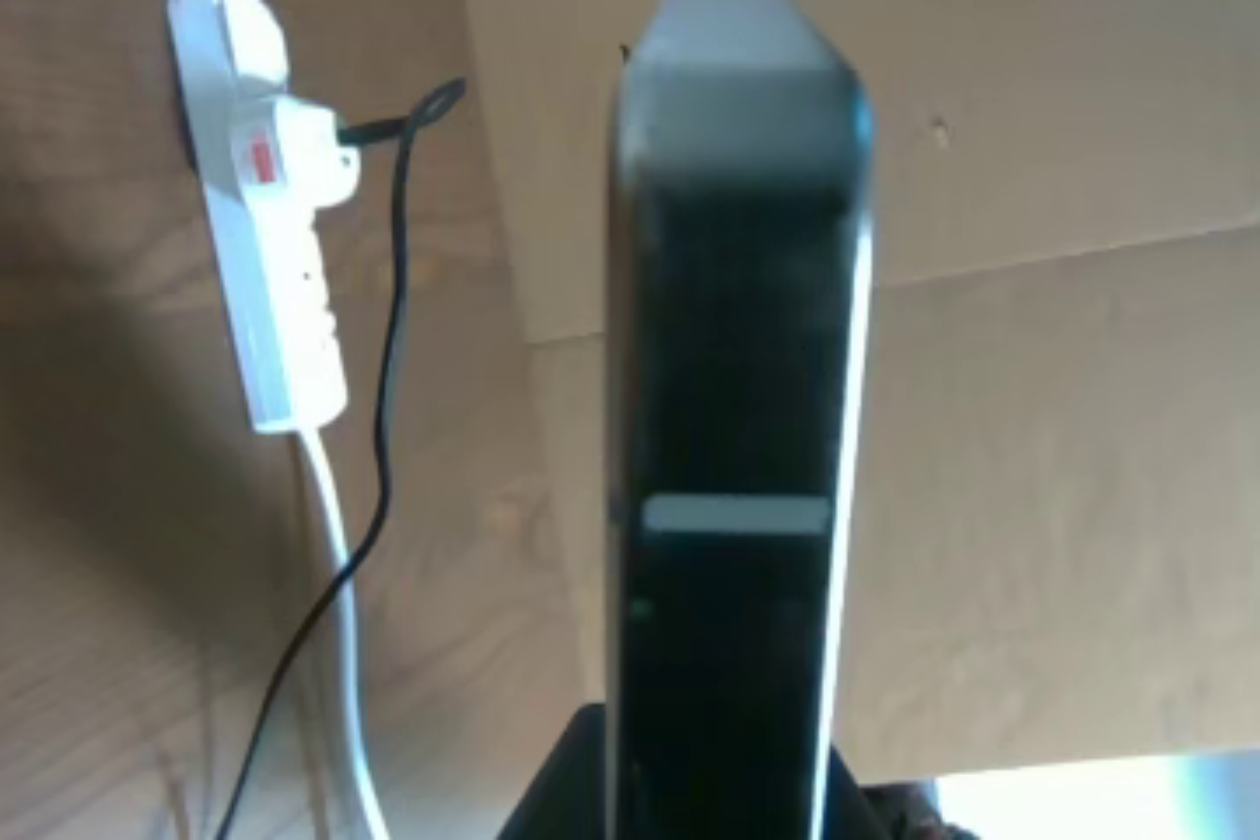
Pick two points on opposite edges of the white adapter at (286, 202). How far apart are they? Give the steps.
True size ~ 6.7 cm
Edge pixels: (207, 219), (354, 188)
Apparent size = sqrt((354 - 207)**2 + (219 - 188)**2) = 150 px
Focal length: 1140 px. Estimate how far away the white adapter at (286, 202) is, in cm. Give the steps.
Distance from the camera = focal length * true size / apparent size = 1140 * 6.7 / 150 = 50.9 cm
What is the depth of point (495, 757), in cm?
76.5
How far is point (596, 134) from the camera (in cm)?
94.7
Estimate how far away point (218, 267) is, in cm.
52.3
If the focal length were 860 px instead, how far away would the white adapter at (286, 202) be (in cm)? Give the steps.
Distance from the camera = focal length * true size / apparent size = 860 * 6.7 / 150 = 38.4 cm
